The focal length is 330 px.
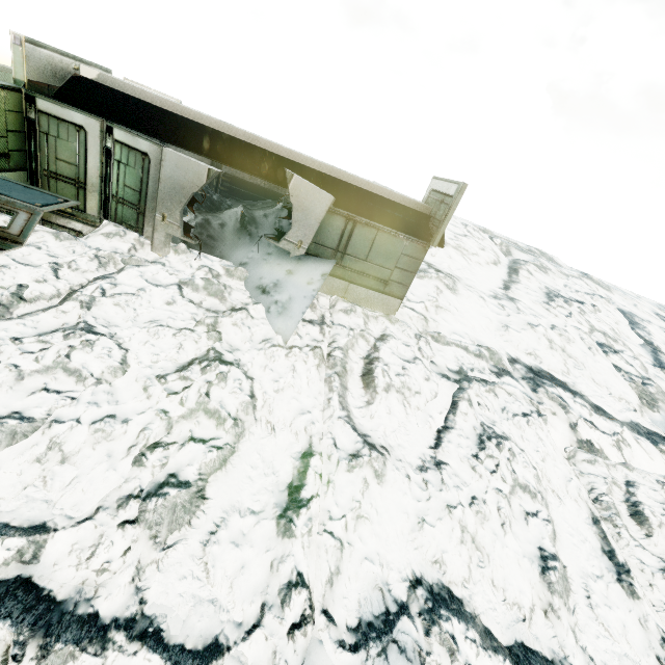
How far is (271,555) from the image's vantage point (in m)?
4.55

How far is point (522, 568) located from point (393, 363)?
186 inches

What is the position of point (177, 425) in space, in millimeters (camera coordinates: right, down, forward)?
(-2529, 1514, 5414)

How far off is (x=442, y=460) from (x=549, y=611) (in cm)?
267

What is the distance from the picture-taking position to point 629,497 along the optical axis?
8055 mm

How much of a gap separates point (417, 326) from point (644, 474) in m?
7.15

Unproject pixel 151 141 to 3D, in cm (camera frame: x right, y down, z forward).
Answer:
(-437, -459, 801)

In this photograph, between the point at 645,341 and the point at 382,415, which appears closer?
the point at 382,415

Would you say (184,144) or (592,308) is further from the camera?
(592,308)

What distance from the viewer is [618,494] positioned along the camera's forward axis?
8.06 metres

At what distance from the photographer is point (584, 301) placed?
19.8 metres

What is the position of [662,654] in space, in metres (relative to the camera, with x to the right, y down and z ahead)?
(5.36, 5.23, 5.40)

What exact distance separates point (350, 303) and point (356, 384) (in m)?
3.07

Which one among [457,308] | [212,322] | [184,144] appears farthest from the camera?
[457,308]

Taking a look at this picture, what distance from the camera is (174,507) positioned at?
4.49m

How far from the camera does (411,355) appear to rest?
930cm

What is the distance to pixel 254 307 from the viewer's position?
8.45 m

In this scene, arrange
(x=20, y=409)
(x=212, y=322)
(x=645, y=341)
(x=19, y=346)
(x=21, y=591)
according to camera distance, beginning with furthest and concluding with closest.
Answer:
(x=645, y=341), (x=212, y=322), (x=19, y=346), (x=20, y=409), (x=21, y=591)

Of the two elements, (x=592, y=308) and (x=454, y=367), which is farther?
(x=592, y=308)

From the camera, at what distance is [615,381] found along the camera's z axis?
12.9 m

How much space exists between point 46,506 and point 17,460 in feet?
2.49

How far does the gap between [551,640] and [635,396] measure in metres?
11.3

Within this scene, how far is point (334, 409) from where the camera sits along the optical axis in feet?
22.5
